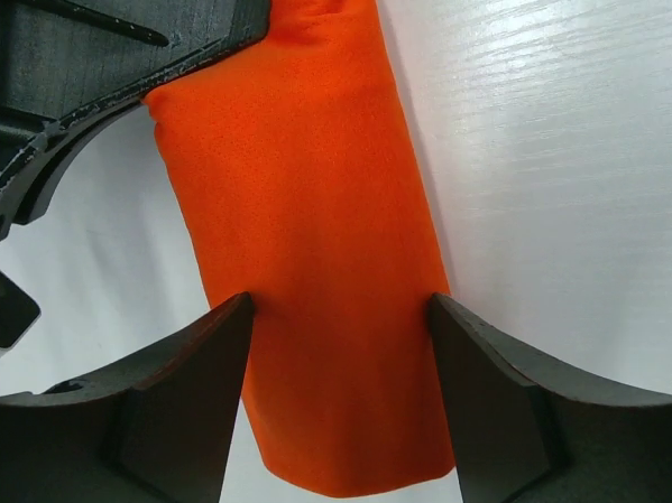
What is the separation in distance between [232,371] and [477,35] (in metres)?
0.132

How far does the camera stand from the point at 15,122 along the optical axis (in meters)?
0.130

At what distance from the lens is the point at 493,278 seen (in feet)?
0.542

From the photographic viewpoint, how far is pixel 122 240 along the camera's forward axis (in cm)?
24.0

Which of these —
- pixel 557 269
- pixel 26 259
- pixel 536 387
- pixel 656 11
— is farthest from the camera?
pixel 26 259

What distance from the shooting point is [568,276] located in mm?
154

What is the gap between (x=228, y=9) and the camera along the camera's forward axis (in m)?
0.142

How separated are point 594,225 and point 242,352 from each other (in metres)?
0.123

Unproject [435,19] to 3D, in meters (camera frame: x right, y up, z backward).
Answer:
(0.034, 0.079, -0.149)

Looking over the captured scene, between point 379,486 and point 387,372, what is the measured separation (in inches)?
1.64

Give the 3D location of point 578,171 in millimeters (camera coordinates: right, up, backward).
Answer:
(80, 26, -144)

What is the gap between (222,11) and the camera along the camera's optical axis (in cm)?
14.2

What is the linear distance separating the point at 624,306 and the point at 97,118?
0.610ft

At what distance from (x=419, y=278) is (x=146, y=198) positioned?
0.482 feet

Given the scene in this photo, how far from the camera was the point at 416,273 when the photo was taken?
6.00 inches

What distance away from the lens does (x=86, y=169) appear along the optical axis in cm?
23.7

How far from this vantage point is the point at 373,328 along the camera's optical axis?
152 mm

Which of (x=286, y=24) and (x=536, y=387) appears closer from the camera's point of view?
(x=536, y=387)

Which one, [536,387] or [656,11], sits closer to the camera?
[536,387]

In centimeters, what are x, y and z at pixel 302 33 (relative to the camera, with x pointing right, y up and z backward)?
(-1.1, 7.3, -14.8)

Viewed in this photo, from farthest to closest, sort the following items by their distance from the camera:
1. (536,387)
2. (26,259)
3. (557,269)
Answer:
1. (26,259)
2. (557,269)
3. (536,387)

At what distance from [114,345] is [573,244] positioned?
0.834ft

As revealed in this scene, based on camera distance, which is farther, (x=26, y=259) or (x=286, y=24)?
(x=26, y=259)
